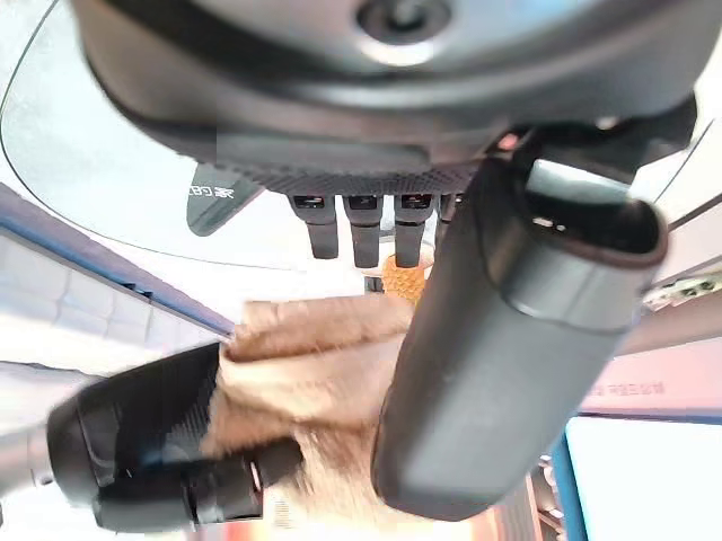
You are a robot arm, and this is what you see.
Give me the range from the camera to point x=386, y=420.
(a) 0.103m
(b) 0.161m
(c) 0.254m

(a)

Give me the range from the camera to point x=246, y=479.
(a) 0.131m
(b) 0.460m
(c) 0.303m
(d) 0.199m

(d)

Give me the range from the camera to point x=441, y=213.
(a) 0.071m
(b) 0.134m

(b)

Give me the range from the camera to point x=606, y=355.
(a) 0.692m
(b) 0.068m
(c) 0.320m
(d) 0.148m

(b)

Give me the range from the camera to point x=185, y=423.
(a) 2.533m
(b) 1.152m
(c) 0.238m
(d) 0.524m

(c)

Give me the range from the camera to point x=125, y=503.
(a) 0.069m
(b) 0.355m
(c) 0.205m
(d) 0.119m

(c)

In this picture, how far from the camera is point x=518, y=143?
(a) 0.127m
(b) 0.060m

(b)

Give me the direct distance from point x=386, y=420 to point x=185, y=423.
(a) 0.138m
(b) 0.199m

(b)

